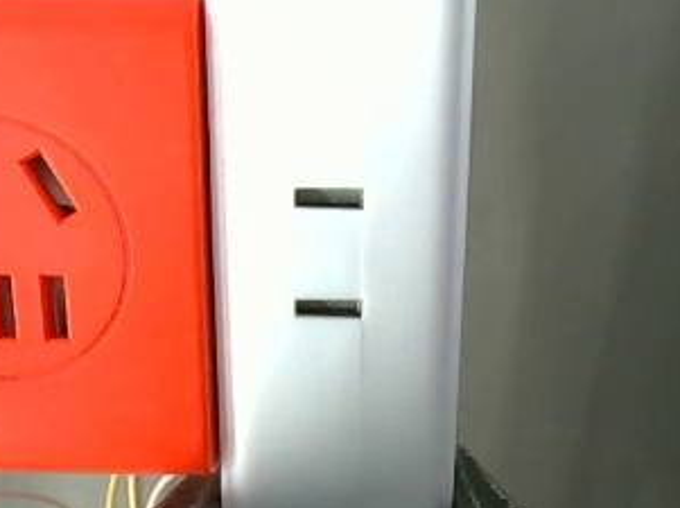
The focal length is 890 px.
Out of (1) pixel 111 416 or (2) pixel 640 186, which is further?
(2) pixel 640 186

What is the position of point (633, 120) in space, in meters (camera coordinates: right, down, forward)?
(0.062, -0.028, 0.188)

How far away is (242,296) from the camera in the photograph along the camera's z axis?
0.344 feet

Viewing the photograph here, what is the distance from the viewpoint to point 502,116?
8.71 inches

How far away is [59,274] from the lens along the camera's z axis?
0.352 feet

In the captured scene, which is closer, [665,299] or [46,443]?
[46,443]

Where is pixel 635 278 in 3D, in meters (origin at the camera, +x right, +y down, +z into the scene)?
(0.062, 0.005, 0.185)

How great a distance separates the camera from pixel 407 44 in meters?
0.100

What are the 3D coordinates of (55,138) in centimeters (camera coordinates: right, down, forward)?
(-3.3, -1.3, 10.4)

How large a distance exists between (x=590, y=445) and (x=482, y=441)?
3.6 cm

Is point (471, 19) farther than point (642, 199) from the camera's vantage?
No

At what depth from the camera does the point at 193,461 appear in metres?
0.112

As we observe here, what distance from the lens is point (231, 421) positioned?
0.109 m

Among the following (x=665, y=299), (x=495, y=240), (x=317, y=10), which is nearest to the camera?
(x=317, y=10)

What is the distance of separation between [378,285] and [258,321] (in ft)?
0.049

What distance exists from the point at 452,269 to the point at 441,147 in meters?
0.014

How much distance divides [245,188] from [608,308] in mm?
114

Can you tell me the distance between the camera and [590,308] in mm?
195

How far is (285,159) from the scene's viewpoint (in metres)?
0.102

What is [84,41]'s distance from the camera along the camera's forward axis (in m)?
0.102

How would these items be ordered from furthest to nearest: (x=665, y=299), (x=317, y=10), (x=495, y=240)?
1. (x=495, y=240)
2. (x=665, y=299)
3. (x=317, y=10)

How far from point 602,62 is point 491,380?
0.080m
